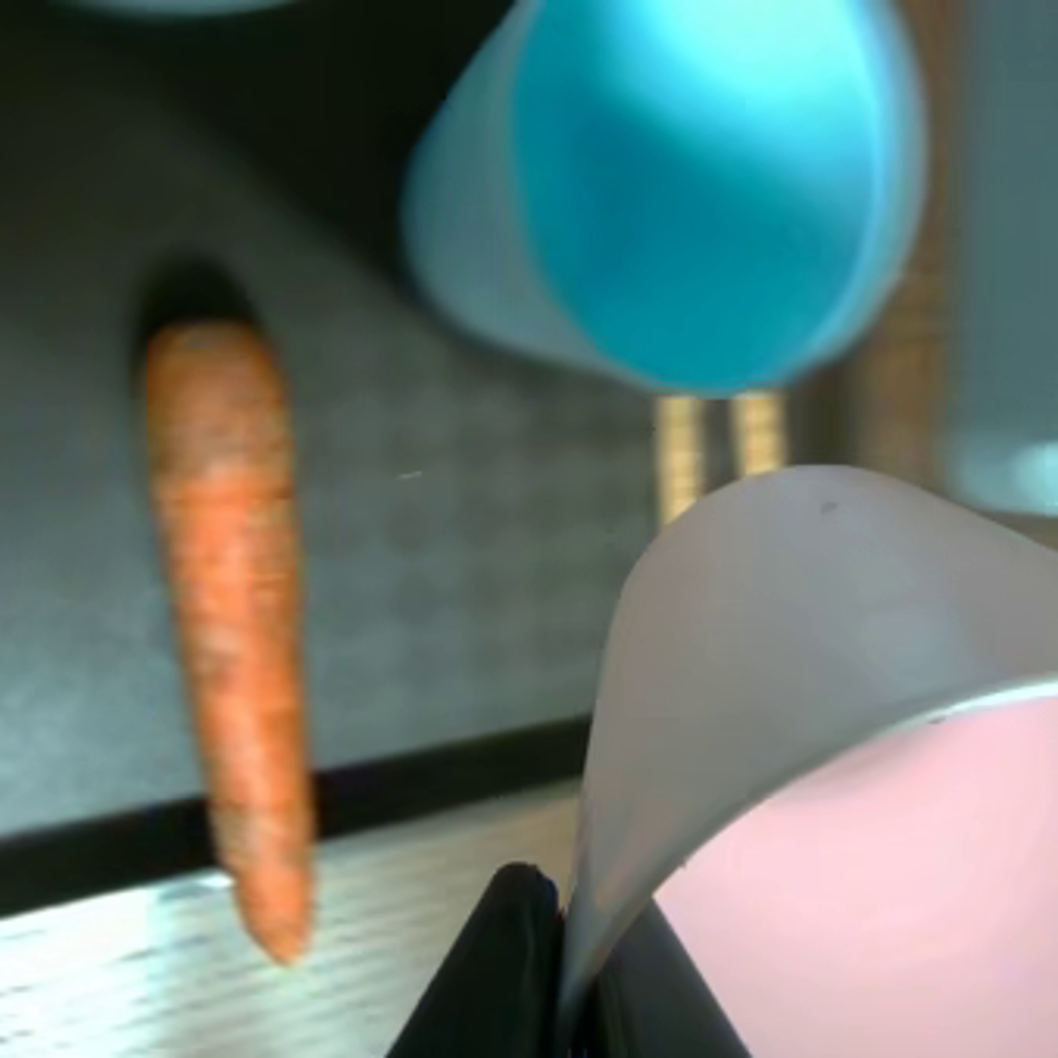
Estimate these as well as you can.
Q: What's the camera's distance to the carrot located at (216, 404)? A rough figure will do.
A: Somewhere near 19cm.
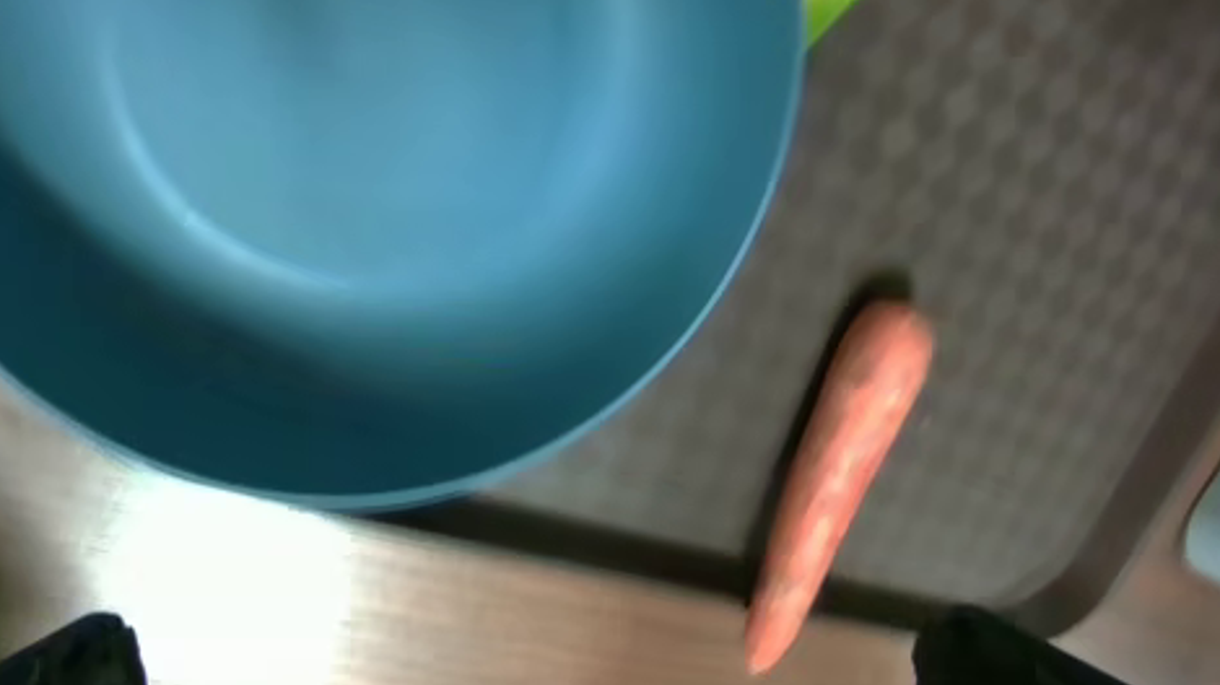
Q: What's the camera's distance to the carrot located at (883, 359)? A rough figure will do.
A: Somewhere near 27cm.
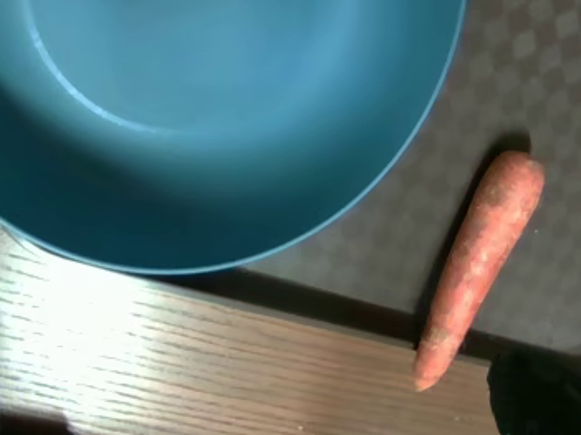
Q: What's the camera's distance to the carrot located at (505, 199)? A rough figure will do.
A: Somewhere near 26cm.
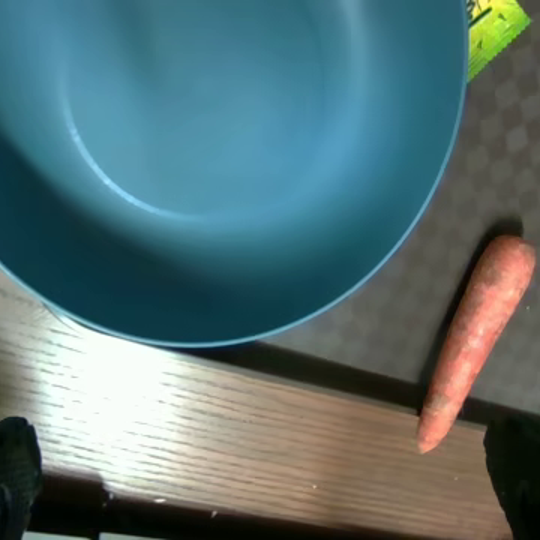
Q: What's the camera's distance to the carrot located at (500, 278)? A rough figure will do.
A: Somewhere near 26cm.
